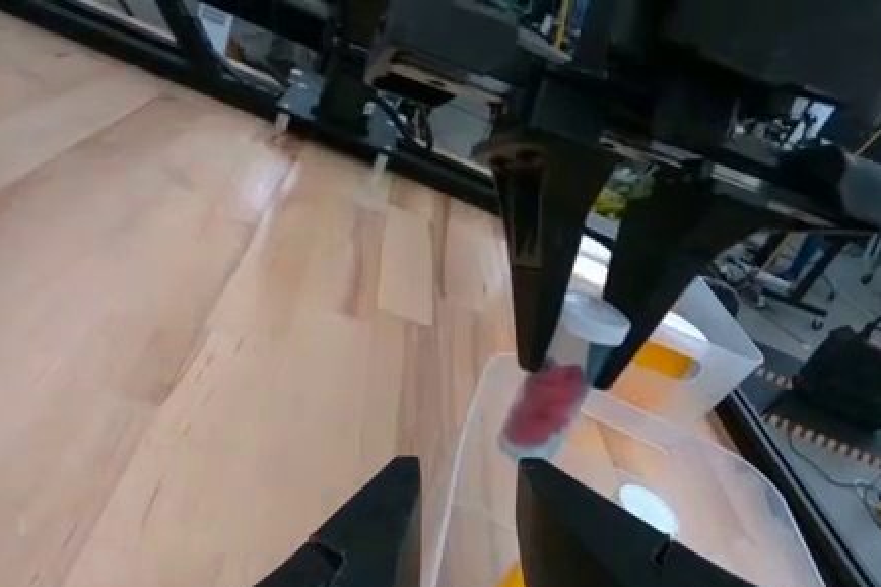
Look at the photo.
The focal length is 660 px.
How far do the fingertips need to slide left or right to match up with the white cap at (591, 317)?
Roughly 49 millimetres to the right for the white cap at (591, 317).
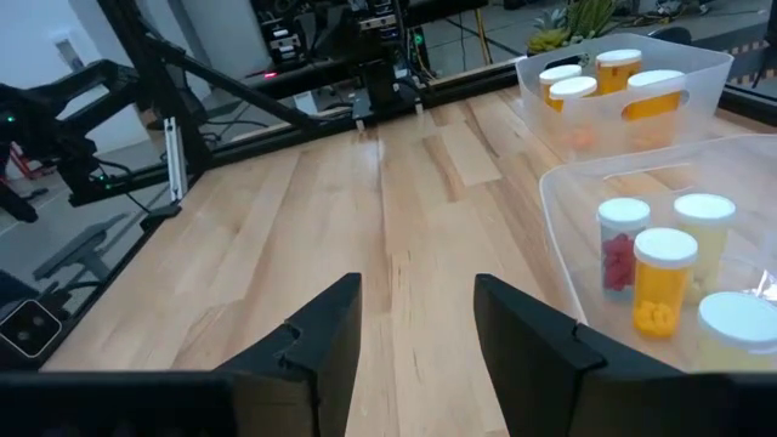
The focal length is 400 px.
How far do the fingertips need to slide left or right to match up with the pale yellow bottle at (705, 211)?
Roughly 164 millimetres to the right for the pale yellow bottle at (705, 211).
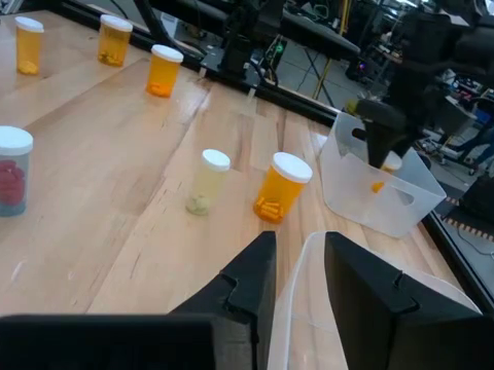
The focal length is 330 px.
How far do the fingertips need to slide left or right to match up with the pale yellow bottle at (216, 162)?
Roughly 61 millimetres to the left for the pale yellow bottle at (216, 162).
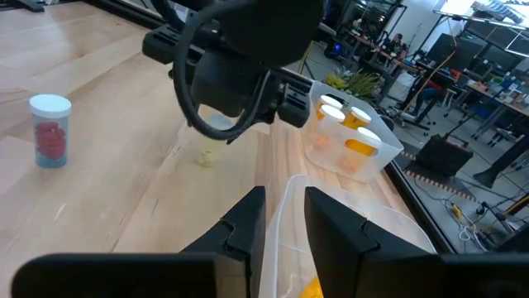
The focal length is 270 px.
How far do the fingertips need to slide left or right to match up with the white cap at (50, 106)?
Roughly 180 millimetres to the left for the white cap at (50, 106).
